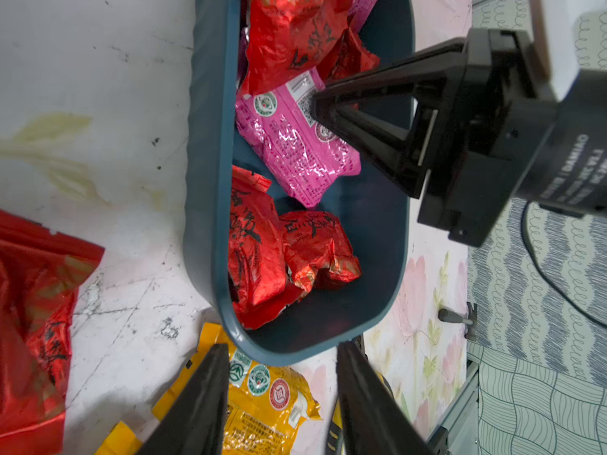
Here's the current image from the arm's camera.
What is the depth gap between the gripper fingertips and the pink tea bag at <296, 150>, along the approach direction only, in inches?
4.1 inches.
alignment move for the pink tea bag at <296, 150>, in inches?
0.3 inches right, then 1.5 inches up.
